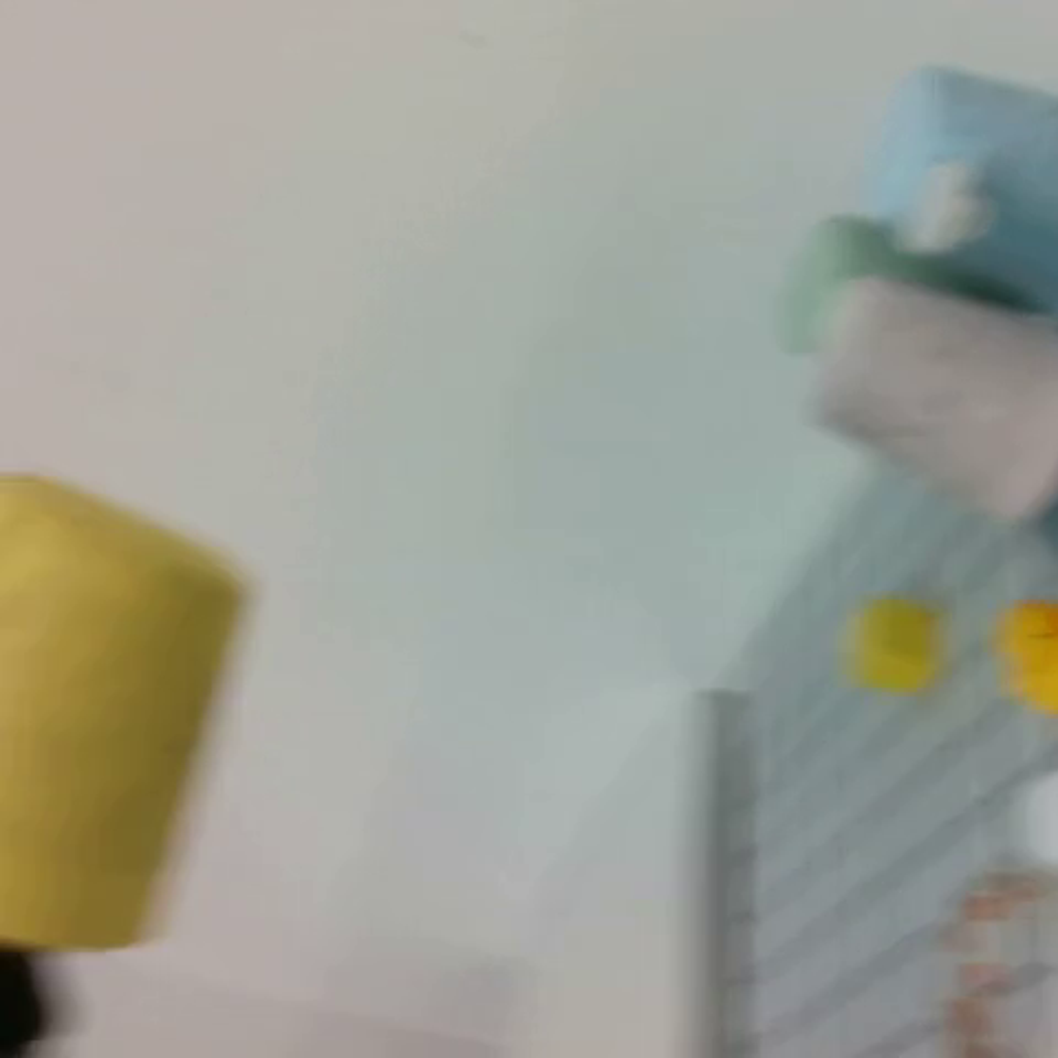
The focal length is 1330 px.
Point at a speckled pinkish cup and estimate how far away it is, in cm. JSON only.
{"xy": [957, 397], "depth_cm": 43.2}
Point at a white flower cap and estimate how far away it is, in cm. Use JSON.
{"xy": [948, 199], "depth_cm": 40.0}
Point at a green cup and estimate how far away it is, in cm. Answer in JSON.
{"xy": [849, 276], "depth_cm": 45.8}
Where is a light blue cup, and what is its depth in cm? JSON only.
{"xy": [1001, 155], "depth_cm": 41.0}
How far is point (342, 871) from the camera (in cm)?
127.0
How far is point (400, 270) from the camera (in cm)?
67.3
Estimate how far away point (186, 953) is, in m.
1.494
